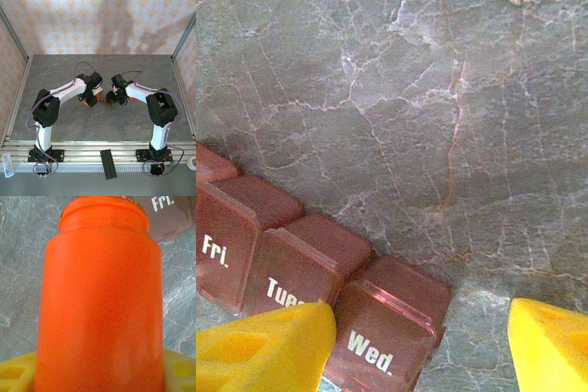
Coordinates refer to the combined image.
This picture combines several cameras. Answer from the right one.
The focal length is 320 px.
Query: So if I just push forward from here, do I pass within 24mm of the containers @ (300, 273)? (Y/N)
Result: N
